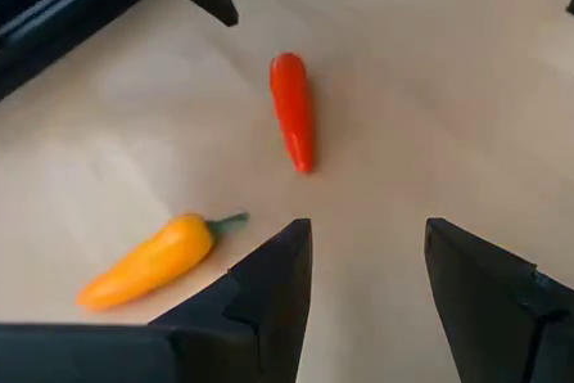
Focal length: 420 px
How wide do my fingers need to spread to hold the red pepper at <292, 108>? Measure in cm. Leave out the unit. 1.4
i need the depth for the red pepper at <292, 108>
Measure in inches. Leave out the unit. 6.2
